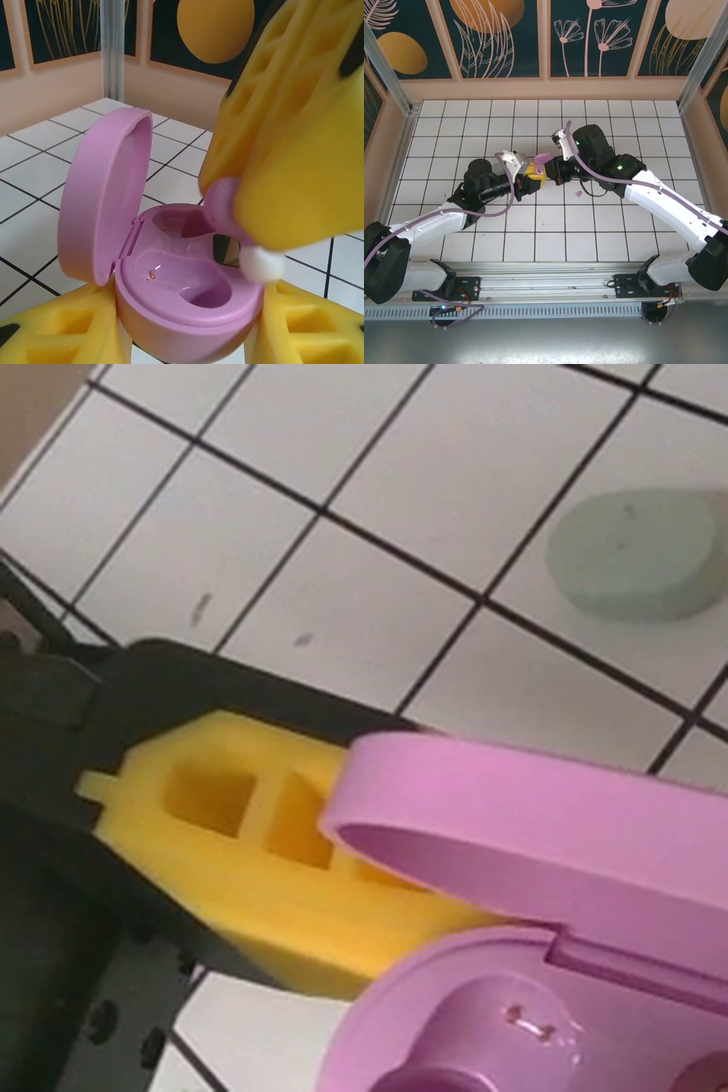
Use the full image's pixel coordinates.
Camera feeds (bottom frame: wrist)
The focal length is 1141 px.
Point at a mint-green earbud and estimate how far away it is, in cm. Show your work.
Pixel: (660, 555)
Edge pixels: (643, 489), (643, 620)
Span in pixels = 620 - 489 = 131 px
Physical span ≈ 4.4 cm
Depth = focal length × physical span / span in pixels = 1141 × 4.4 / 131 = 38.3 cm
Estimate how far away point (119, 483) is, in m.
0.560
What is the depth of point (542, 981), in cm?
11.4
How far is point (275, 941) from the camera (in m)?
0.134
